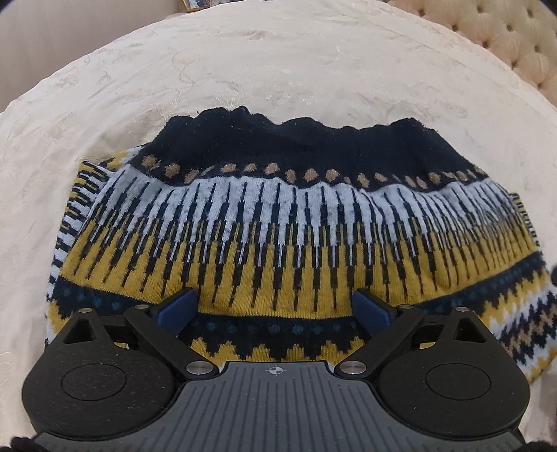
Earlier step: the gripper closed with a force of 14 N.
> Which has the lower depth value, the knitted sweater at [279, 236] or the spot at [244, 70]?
knitted sweater
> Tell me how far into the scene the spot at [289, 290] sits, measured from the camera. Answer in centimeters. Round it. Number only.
14
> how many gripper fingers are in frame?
Two gripper fingers are visible.
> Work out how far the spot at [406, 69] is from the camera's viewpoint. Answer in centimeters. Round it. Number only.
38
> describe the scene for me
A bundled piece of striped fabric in black, grey and mustard yellow lies on a pale cloth-like surface. The black gripper is at the bottom of the view, with its two fingers over the near part of the fabric.
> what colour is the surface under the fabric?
The surface is off-white.
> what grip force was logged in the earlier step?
14 N
